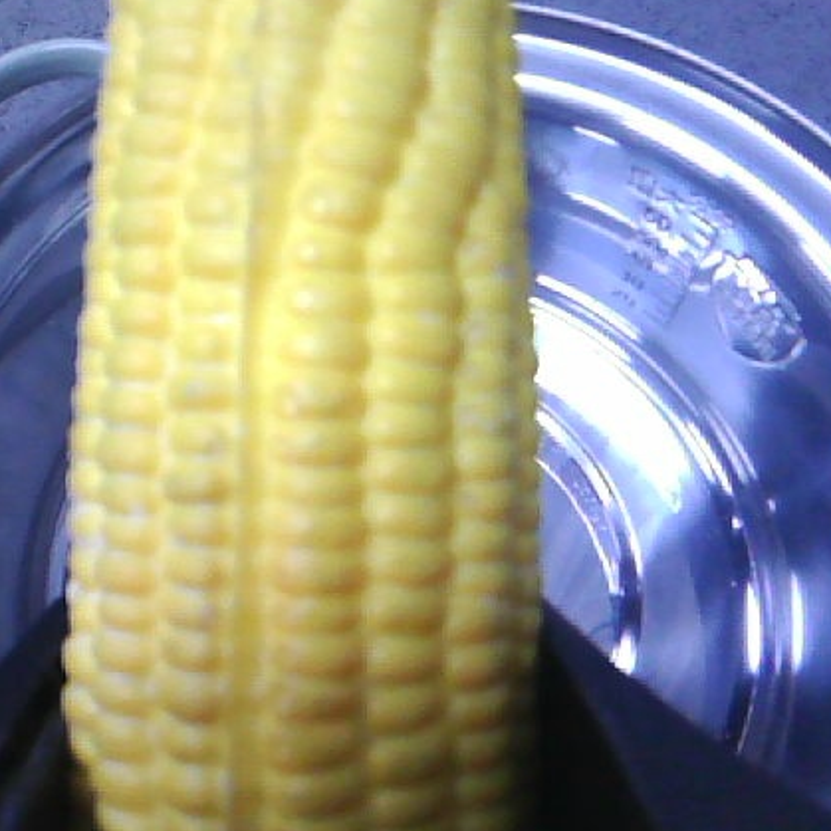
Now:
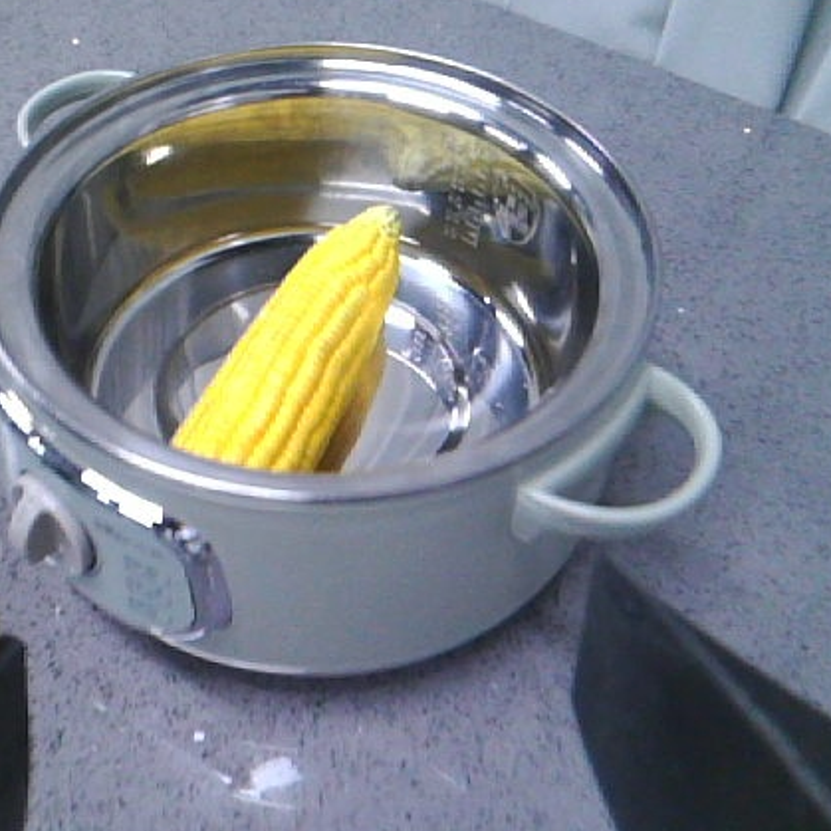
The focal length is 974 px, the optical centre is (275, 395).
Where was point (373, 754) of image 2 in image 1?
out of view
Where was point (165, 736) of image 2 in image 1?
out of view
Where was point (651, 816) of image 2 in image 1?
on the gripper
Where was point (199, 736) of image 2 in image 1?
out of view
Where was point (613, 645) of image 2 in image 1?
on the gripper
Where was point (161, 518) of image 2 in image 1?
out of view
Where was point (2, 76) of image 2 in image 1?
out of view
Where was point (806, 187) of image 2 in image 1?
out of view
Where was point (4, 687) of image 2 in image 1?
on the gripper
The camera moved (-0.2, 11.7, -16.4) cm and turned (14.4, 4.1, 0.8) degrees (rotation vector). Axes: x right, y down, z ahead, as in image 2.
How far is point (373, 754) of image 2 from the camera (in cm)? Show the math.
Match in image 1: out of view, so can't triangulate
Depth ~ 36.4 cm
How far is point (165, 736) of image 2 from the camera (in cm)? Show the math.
Match in image 1: out of view, so can't triangulate
Depth ~ 36.9 cm
